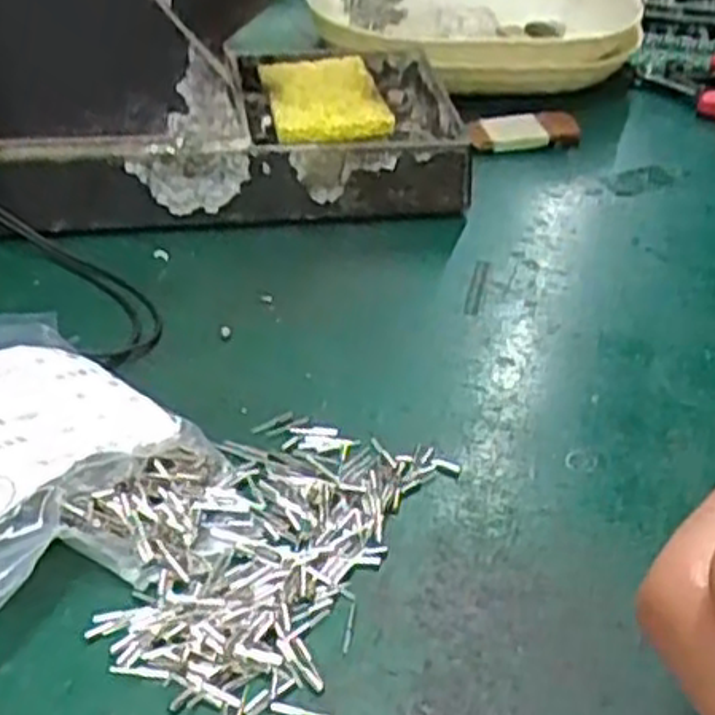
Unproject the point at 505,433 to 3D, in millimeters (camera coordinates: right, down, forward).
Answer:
(39, 20, 253)

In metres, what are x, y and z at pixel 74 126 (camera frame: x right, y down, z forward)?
(-0.087, -0.071, 0.307)

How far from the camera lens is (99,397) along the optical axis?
0.23 metres

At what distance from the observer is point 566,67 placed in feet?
1.28

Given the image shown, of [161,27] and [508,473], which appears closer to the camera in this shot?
[508,473]

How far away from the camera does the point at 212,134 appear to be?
1.030 ft

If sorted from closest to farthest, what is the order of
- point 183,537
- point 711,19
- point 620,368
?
point 183,537, point 620,368, point 711,19

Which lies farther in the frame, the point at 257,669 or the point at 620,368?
the point at 620,368

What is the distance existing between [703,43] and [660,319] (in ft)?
0.76

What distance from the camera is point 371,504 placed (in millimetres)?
229

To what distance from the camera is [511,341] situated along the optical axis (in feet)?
0.93

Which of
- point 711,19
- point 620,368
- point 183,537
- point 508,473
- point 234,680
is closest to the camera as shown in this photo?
point 234,680

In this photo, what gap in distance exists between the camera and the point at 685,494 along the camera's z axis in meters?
0.24

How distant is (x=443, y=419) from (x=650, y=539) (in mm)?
62

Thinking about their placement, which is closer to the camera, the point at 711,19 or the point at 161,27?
the point at 161,27

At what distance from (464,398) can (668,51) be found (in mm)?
273

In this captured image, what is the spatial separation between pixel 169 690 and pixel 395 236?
0.595 ft

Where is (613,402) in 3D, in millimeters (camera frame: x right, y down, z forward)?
(71, 12, 265)

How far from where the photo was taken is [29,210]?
0.31 metres

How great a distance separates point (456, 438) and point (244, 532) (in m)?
0.06

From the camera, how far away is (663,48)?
46.3 centimetres

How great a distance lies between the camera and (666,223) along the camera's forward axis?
0.34m

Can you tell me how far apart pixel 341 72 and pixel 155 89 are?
0.249 ft
